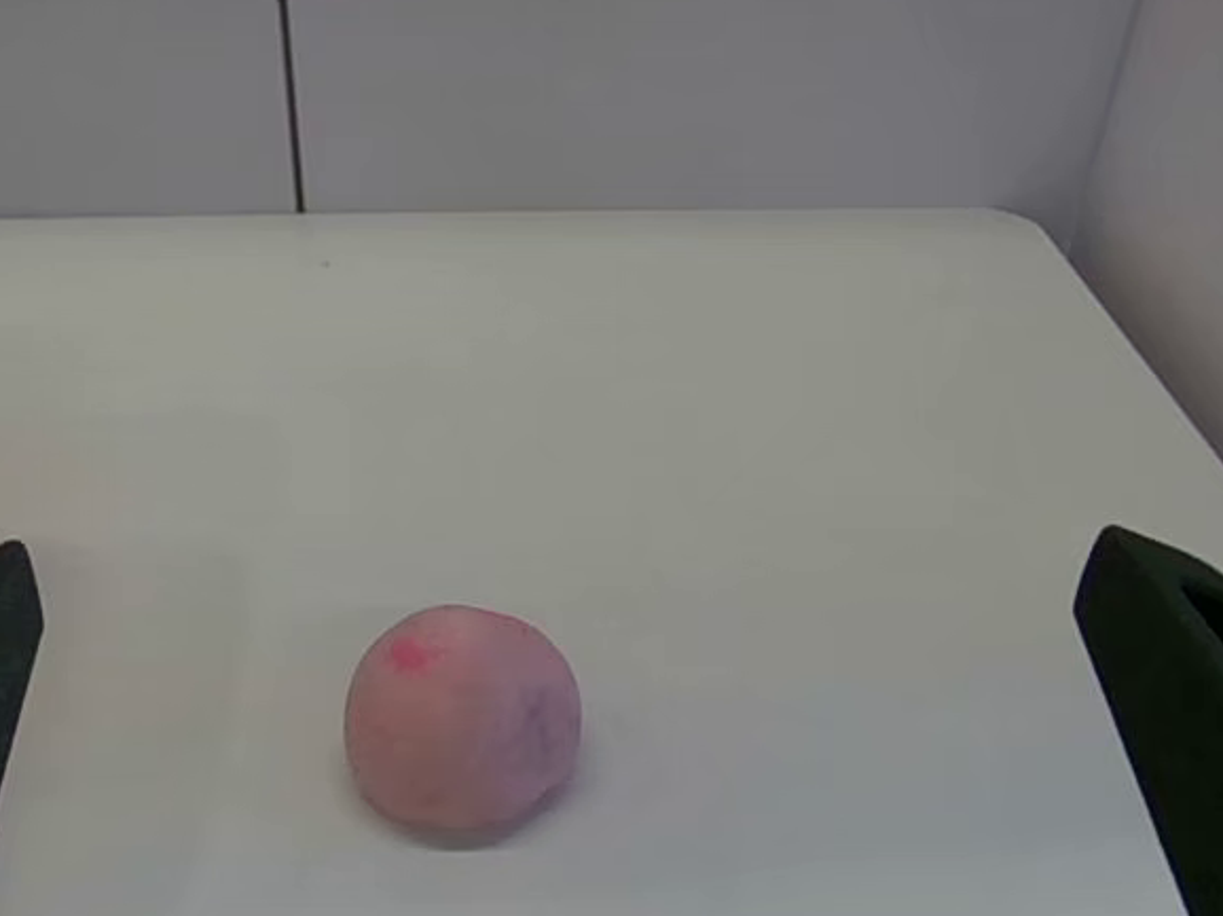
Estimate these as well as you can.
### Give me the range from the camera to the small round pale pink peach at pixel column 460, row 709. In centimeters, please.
31.7

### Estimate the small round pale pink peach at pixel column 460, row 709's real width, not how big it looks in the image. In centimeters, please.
5.6

